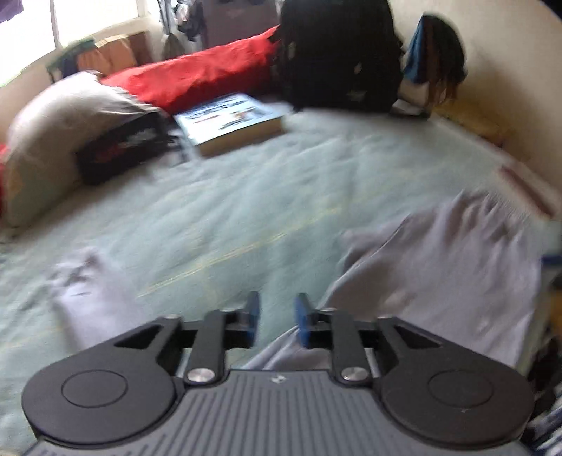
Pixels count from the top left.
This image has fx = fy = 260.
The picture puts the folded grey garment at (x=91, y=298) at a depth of 240 mm.
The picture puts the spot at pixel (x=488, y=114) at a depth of 1004 mm.
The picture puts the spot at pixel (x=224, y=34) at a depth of 1312 mm.
